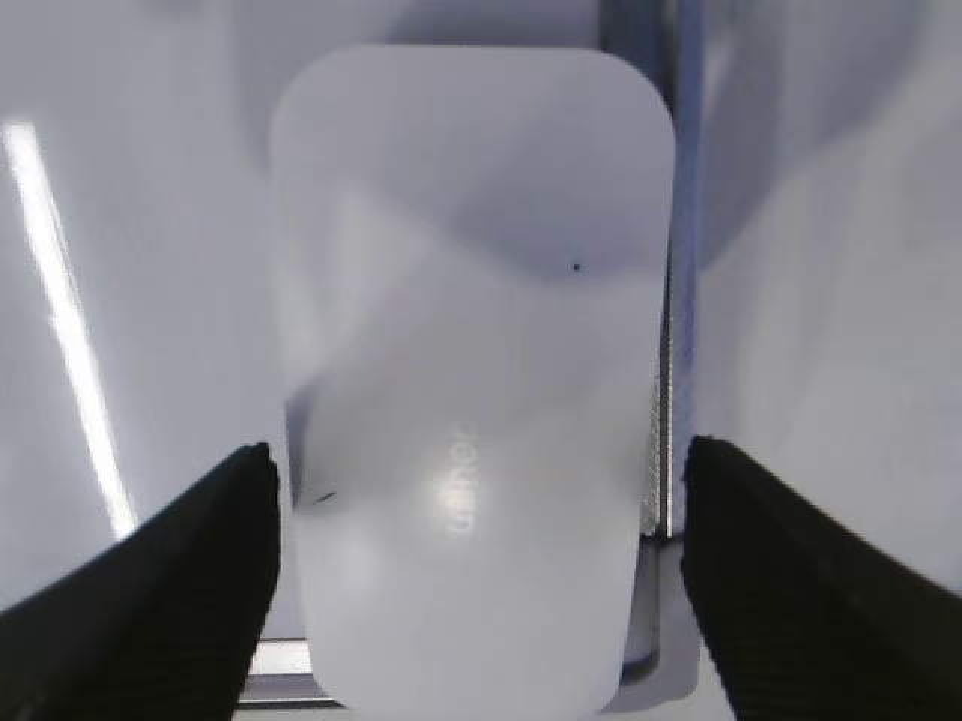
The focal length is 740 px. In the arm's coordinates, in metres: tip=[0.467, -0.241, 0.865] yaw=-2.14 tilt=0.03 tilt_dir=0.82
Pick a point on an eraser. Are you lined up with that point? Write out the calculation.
Eraser: pixel (474, 344)
Going straight down, the gripper lands at: (477, 473)
Error right in the picture ~ 0.000 m
Error up in the picture ~ 0.022 m
Picture right, in the arm's axes = (cos(yaw), sin(yaw)) = (cos(-2.14), sin(-2.14)) = (-0.539, -0.842)
Picture up, in the arm's axes = (-sin(yaw), cos(yaw)) = (0.842, -0.539)
Move = error right * picture right + error up * picture up = 0.000 * (-0.539, -0.842) + 0.022 * (0.842, -0.539) = (0.019, -0.012) m
Goal = tip + move = (0.467, -0.241) + (0.019, -0.012) = (0.486, -0.253) m
Distance to move = sqrt(0.019**2 + (-0.012)**2) = 0.022 m
Lined up (within 0.02 m)? 0.022 >= 0.02, so no
